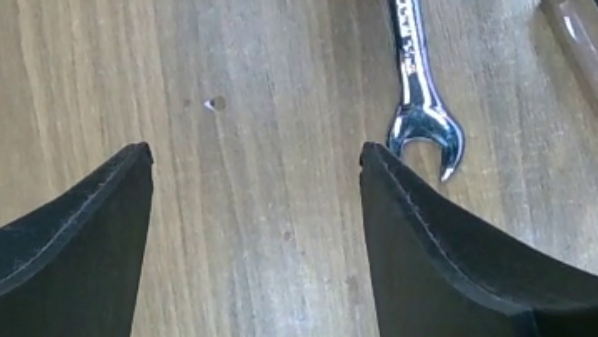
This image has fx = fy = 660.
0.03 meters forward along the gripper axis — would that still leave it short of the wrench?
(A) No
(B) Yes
(B)
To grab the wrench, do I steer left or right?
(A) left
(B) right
(B)
